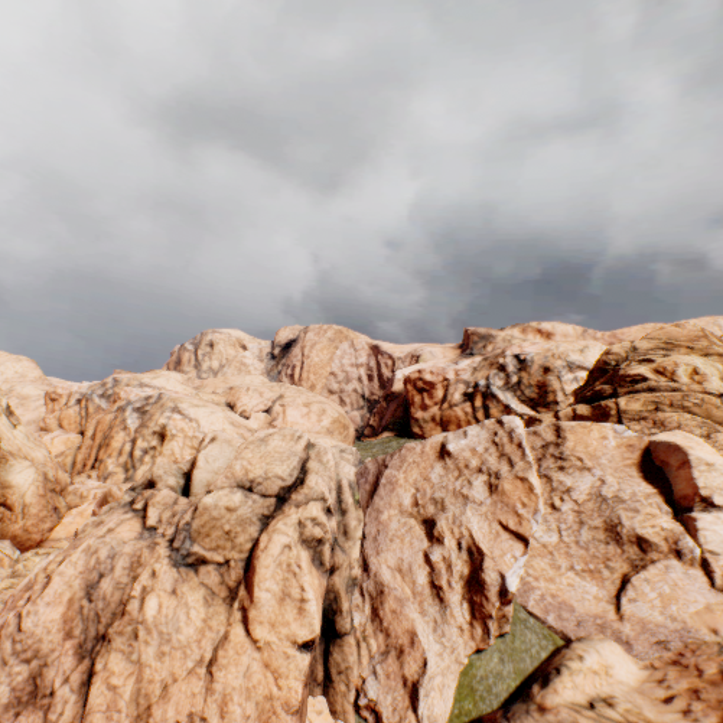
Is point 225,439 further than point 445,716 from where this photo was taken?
Yes

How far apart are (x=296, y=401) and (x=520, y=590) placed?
64.3 meters

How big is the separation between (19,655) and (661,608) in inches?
643

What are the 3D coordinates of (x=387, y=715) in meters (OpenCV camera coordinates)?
(0.60, 8.37, 10.44)

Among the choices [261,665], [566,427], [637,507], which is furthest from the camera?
[566,427]

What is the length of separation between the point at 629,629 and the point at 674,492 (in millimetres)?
4139

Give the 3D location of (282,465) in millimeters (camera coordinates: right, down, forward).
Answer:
(-2386, 3147, 13423)

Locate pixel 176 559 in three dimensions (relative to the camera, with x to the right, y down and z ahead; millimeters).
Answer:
(-5391, 5800, 12782)

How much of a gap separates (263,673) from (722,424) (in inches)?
641

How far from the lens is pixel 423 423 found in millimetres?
72574

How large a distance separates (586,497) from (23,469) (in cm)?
4224

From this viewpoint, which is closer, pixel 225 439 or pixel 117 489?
pixel 225 439

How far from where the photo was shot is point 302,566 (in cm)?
1130

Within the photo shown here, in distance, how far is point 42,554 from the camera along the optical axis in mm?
19148

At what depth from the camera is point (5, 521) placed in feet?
111

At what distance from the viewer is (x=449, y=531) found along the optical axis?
41.2 ft

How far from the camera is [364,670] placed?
11.3 metres

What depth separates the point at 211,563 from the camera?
12.9 meters

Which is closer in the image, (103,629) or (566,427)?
(103,629)

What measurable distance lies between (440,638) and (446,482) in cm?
416

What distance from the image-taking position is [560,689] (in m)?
9.89

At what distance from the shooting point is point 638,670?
1058cm

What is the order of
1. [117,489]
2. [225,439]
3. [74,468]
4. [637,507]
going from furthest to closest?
[74,468]
[117,489]
[225,439]
[637,507]
